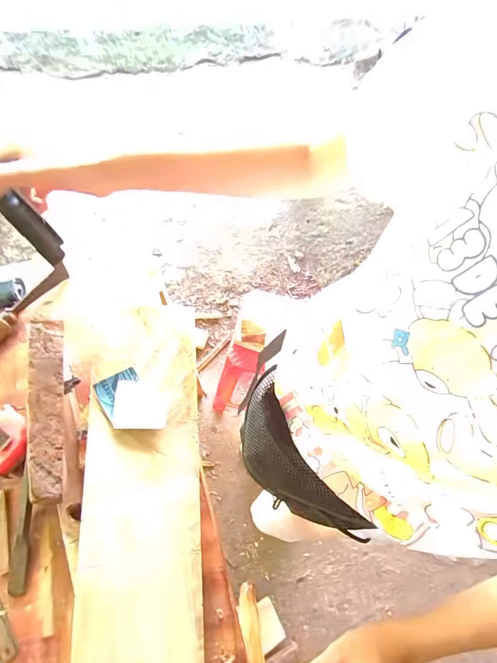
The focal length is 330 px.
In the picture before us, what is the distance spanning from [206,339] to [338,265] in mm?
715

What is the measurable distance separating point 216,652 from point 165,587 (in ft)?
0.305

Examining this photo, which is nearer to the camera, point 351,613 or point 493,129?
point 493,129

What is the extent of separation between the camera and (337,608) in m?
1.027

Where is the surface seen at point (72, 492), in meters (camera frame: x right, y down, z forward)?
(-0.212, 0.197, 0.370)

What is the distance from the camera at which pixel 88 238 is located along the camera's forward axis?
1451mm

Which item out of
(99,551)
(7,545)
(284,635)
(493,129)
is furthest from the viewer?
(284,635)

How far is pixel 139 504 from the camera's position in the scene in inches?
13.88

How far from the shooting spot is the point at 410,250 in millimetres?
213

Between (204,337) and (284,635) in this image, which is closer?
(284,635)

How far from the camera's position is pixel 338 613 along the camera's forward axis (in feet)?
3.337

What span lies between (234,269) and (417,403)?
1.416 meters

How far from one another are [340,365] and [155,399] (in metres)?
0.250

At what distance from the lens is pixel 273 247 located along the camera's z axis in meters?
1.604

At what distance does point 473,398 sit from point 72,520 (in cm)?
42.1

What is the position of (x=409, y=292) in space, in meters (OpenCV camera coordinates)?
(0.101, -0.021, 0.209)

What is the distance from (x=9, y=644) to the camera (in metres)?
0.317

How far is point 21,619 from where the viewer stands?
327 mm

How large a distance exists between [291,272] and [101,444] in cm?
132.0

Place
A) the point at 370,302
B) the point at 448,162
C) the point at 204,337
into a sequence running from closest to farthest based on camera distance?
the point at 448,162 < the point at 370,302 < the point at 204,337

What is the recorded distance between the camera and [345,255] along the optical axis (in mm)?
1611

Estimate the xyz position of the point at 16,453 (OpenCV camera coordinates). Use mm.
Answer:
(-281, 152, 379)

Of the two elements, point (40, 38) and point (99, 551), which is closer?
point (99, 551)
